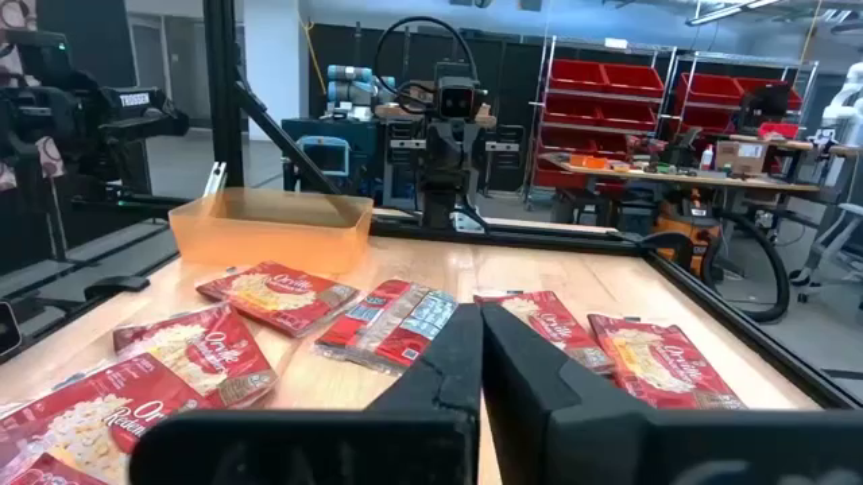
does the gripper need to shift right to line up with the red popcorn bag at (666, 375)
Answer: yes
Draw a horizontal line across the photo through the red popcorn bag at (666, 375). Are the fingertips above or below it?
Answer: In the photo, the fingertips are above the red popcorn bag at (666, 375).
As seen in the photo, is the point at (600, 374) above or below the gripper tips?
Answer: The point at (600, 374) appears below the gripper tips in the photo.
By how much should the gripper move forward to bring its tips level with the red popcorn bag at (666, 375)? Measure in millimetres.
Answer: Something like 235 mm.
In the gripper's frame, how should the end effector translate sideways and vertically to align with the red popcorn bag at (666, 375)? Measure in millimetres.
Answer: It's 201 mm to the right and 195 mm down.
